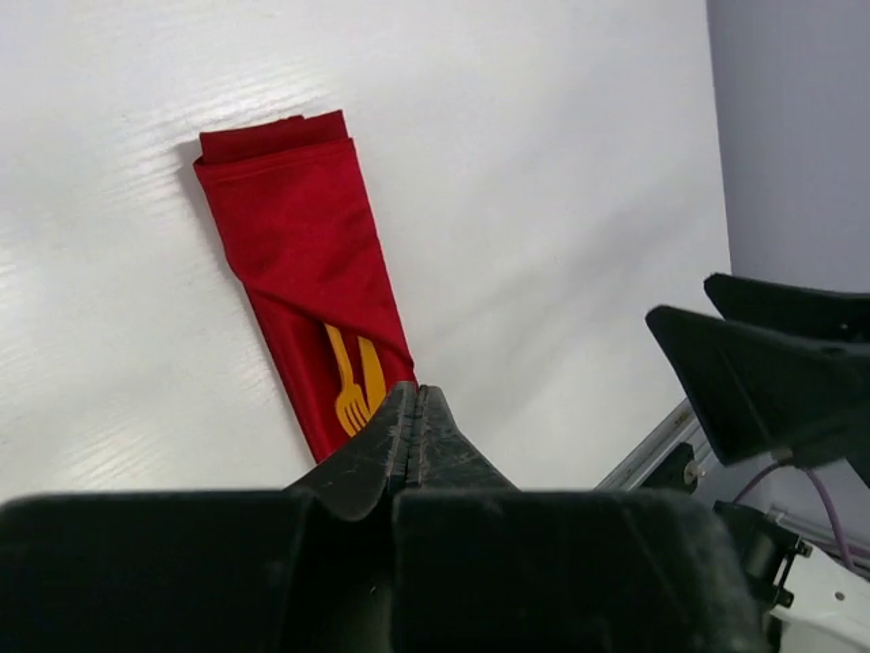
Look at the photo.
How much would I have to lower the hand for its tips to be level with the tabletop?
185 mm
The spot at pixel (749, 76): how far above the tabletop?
21 mm
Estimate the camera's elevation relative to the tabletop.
303 mm
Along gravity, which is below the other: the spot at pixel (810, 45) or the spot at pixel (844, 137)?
the spot at pixel (810, 45)
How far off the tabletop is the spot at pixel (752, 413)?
207 mm
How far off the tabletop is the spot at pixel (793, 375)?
220 mm
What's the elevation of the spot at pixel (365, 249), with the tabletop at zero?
18 mm
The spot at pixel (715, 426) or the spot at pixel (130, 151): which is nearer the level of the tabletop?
the spot at pixel (130, 151)
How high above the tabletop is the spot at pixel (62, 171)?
0 mm
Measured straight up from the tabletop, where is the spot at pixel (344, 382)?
17 mm
